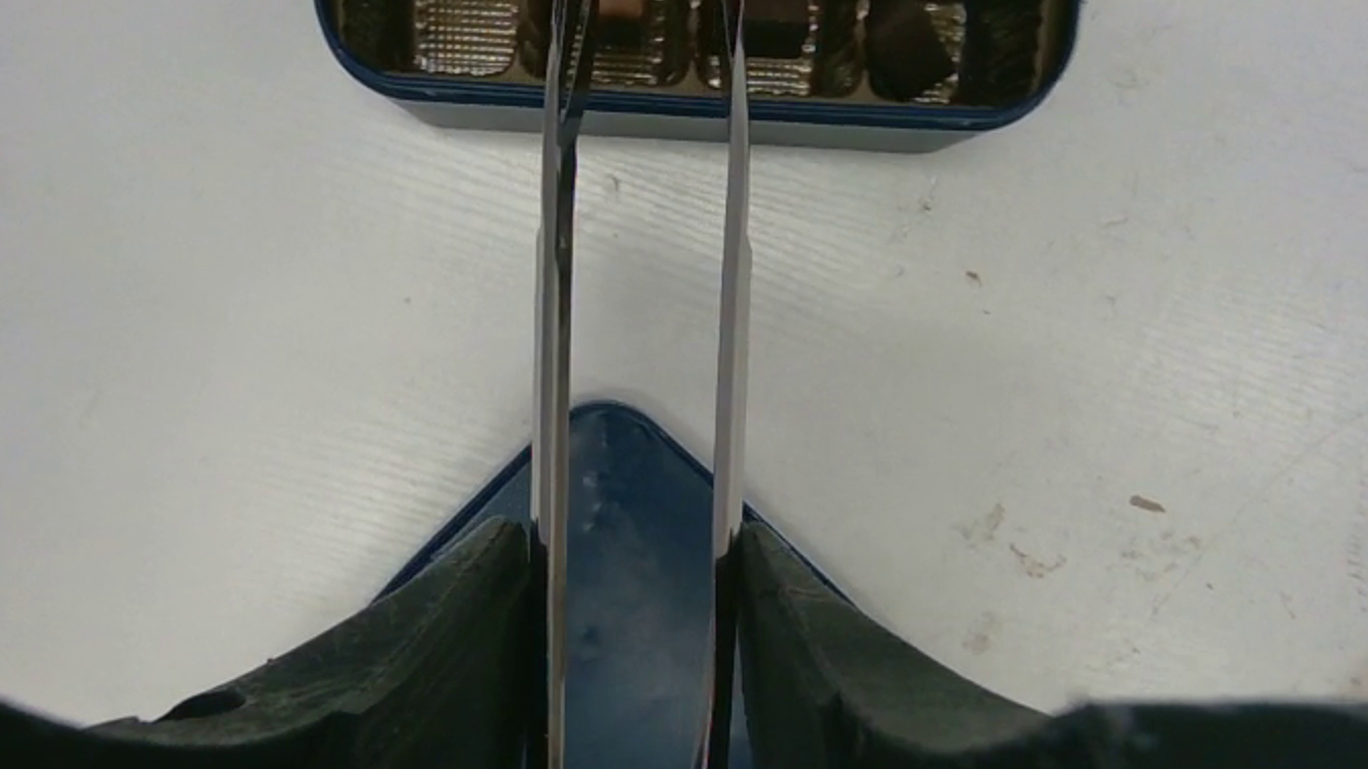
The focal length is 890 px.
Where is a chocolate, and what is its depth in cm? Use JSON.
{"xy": [914, 66], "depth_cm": 23.5}
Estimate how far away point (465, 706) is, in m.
0.098
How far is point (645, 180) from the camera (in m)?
0.270
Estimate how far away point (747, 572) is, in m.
0.122
